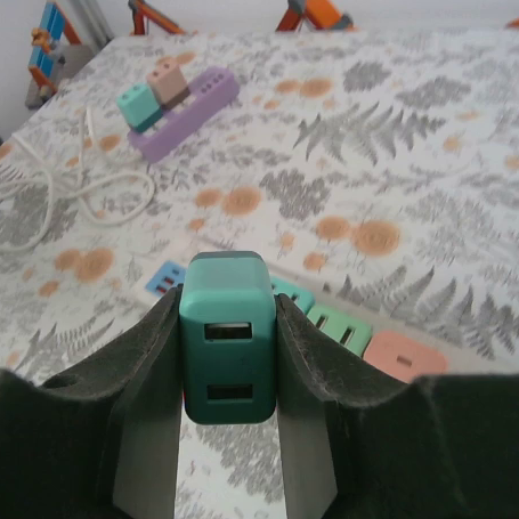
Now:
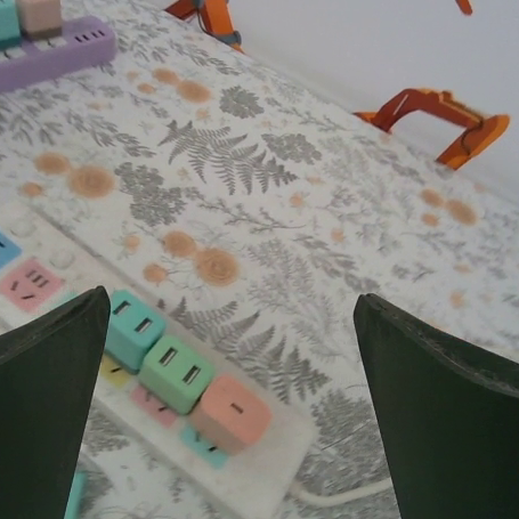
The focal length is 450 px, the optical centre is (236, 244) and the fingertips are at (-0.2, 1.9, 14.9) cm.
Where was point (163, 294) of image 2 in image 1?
[327, 279]
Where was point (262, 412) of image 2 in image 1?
[438, 361]
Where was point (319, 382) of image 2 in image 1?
out of view
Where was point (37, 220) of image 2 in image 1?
[199, 245]
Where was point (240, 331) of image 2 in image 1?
[415, 294]
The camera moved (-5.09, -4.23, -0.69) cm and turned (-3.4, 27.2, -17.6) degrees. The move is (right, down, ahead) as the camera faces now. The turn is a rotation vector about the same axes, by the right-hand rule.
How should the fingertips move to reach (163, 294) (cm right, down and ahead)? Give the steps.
In image 1: (327, 279)
Lens distortion: small
With the camera's turn undone = (327, 279) rotated by (3.4, -27.2, 17.6) degrees = (101, 245)
Disparity in x = 101 - 163 = -62 px
Pixels from centre = 101 - 236 = -135 px
Depth = (focal length * move right - pixels from centre * move ahead) / disparity = (450 * (-5.09) - (-135) * (-0.69)) / (-62) = (-2290.5 - 93.15) / (-62) = -2383.65 / (-62) = 38.4 cm
Right of the camera = (x - centre x) * depth / focal length = (163 - 236) * 38.4 / 450 = -6.2 cm
Down from the camera = (y - centre y) * depth / focal length = (294 - 244) * 38.4 / 450 = 4.3 cm
Offset = (right, down, depth) - fingertips = (-6.2, 4.3, 38.4) - (-0.2, 1.9, 14.9) = (-6.0, 2.4, 23.5) cm
Would the fingertips close on that exact spot? no
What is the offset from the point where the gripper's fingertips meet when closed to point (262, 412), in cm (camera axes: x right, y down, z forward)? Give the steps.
In image 1: (438, 361)
Lens distortion: small
With the camera's turn undone = (438, 361) rotated by (3.4, -27.2, 17.6) degrees = (178, 345)
Disparity in x = 178 - 262 = -84 px
Pixels from centre = 178 - 236 = -58 px
Depth = (focal length * move right - pixels from centre * move ahead) / disparity = (450 * (-5.09) - (-58) * (-0.69)) / (-84) = (-2290.5 - 40.02) / (-84) = -2330.52 / (-84) = 27.7 cm
Right of the camera = (x - centre x) * depth / focal length = (262 - 236) * 27.7 / 450 = 1.6 cm
Down from the camera = (y - centre y) * depth / focal length = (412 - 244) * 27.7 / 450 = 10.3 cm
Offset = (right, down, depth) - fingertips = (1.6, 10.3, 27.7) - (-0.2, 1.9, 14.9) = (1.8, 8.4, 12.8) cm
Would the fingertips close on that exact spot? no
